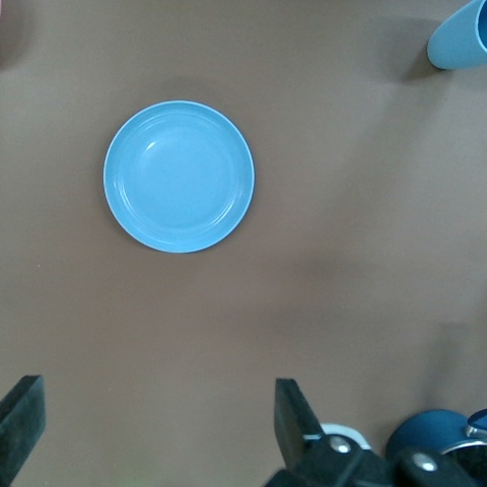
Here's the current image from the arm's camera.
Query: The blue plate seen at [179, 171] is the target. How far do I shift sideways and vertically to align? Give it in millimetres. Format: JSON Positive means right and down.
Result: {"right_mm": 1, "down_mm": -115}
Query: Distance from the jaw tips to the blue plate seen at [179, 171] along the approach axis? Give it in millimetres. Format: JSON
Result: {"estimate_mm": 386}
